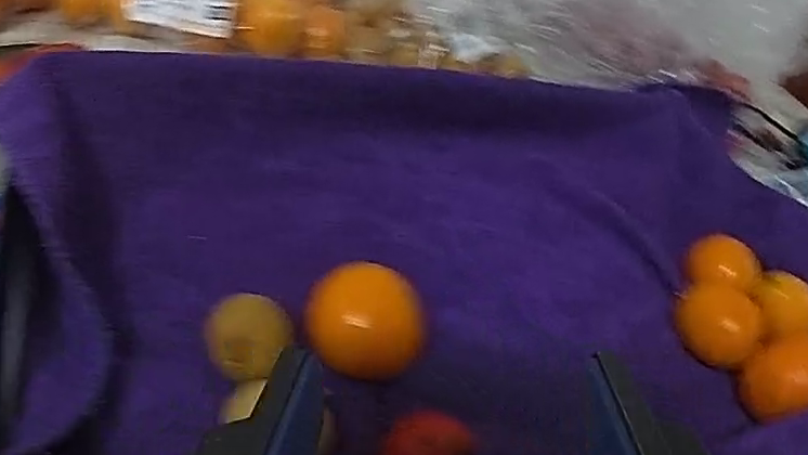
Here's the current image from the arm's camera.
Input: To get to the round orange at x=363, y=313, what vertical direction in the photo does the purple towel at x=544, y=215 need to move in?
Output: down
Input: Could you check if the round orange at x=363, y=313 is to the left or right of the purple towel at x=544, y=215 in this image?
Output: left
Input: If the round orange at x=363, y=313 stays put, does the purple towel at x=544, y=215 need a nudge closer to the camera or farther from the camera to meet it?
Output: closer
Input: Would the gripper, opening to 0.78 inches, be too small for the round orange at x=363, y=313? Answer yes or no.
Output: yes
